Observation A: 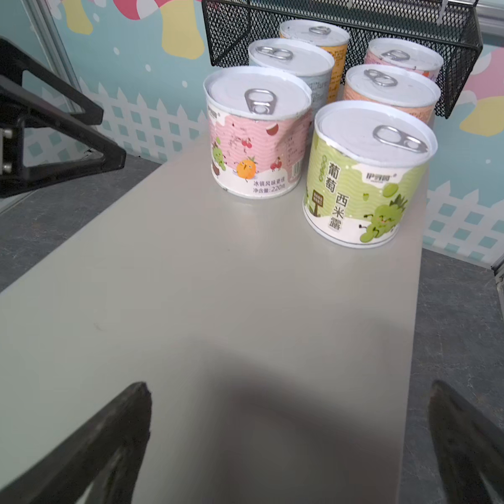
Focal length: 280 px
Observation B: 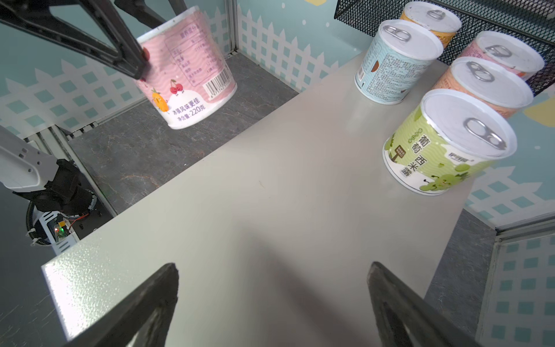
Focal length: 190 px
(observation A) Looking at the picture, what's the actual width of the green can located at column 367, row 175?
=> The green can located at column 367, row 175: about 6.9 centimetres.
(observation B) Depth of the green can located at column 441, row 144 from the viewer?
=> The depth is 15.5 centimetres.
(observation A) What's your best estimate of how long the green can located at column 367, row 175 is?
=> Around 9.7 centimetres, longest side.
